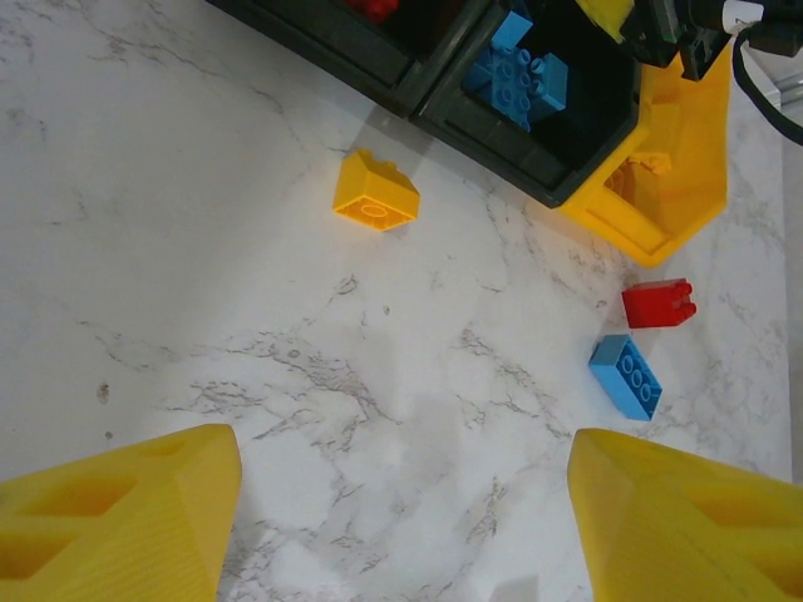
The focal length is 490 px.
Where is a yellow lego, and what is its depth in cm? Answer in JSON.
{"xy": [374, 195], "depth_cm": 22.8}
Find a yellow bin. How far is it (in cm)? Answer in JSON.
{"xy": [659, 187], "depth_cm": 37.9}
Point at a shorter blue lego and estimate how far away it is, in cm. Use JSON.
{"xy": [617, 364], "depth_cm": 35.4}
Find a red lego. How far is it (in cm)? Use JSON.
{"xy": [661, 304], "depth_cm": 37.7}
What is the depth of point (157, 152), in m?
0.203
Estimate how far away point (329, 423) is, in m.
0.238
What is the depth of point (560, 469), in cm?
33.5
